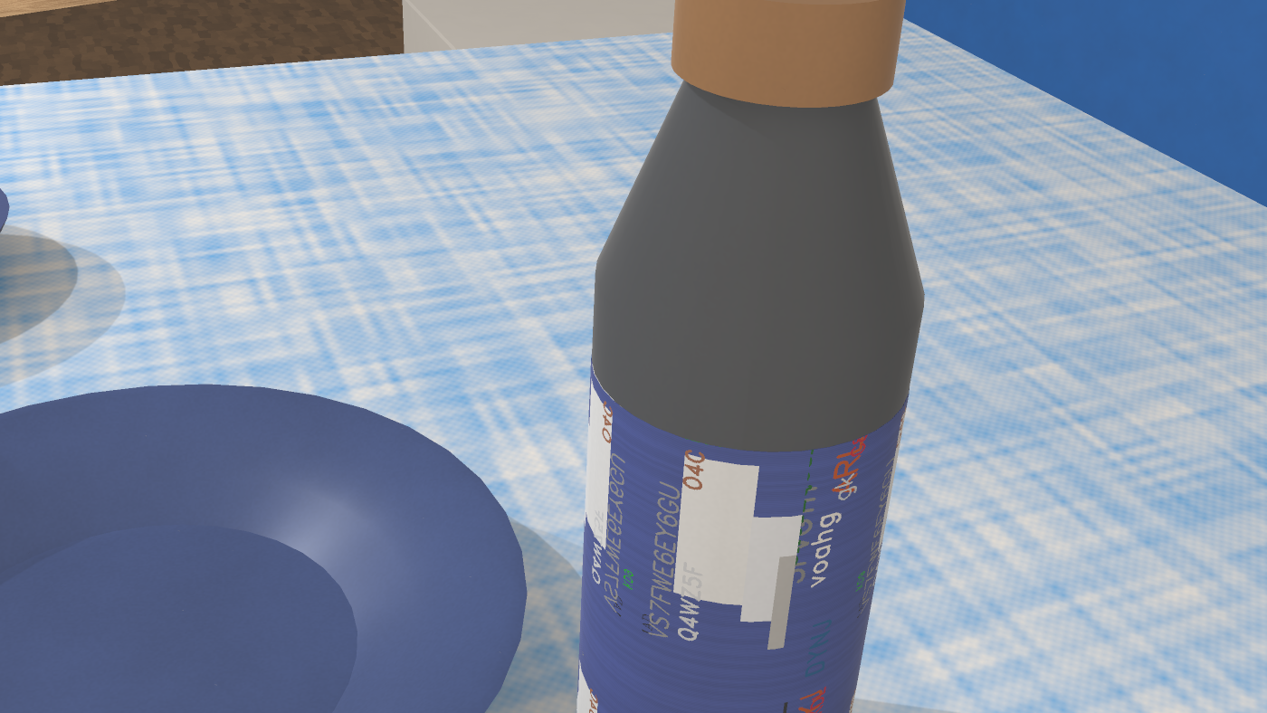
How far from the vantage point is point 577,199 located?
1.544 ft

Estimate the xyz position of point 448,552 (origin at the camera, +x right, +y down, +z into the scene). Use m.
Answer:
(-0.038, 0.040, 0.278)

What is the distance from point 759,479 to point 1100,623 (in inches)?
5.43

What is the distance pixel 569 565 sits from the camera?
0.300 m

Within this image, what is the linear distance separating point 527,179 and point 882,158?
1.019 feet

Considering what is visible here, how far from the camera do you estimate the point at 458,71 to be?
0.580 metres

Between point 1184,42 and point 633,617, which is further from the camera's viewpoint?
point 1184,42

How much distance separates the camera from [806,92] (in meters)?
0.170

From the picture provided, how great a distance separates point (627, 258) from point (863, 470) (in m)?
0.045

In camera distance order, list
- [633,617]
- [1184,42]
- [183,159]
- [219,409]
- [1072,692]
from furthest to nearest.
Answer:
1. [1184,42]
2. [183,159]
3. [219,409]
4. [1072,692]
5. [633,617]

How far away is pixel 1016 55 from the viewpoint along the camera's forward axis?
8.416ft

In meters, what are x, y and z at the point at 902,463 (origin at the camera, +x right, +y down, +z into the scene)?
(0.067, 0.027, 0.341)

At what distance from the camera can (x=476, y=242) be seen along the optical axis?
437 millimetres

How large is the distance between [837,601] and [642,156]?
12.70 inches

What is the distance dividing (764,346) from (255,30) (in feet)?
12.067

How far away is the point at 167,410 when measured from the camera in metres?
0.313

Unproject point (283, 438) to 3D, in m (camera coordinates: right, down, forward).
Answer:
(-0.079, 0.019, 0.310)

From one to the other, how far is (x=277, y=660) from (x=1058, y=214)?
1.067 feet

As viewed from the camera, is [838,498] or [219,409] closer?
[838,498]

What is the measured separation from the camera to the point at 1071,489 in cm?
33.5

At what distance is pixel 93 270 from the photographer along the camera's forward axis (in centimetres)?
40.7

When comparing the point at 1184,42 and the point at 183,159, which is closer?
the point at 183,159

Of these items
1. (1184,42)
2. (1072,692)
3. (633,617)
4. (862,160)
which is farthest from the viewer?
(1184,42)
